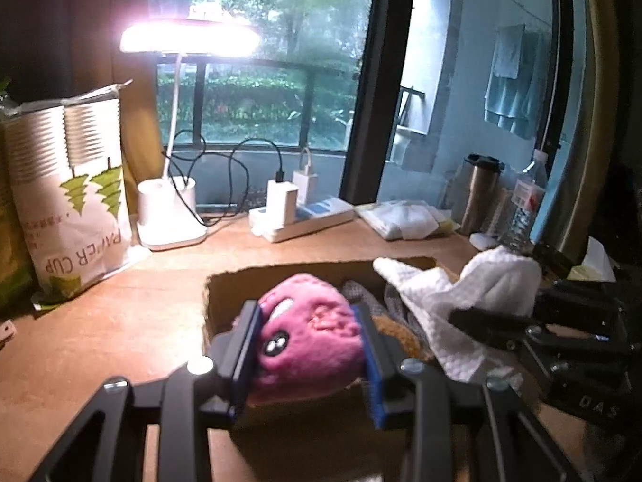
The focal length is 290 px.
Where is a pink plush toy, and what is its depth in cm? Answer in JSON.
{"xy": [312, 353], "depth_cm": 8.9}
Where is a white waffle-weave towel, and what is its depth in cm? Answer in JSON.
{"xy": [499, 280], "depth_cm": 11.8}
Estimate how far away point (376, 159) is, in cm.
62.2
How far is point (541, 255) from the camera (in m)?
0.482
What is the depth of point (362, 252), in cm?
44.9
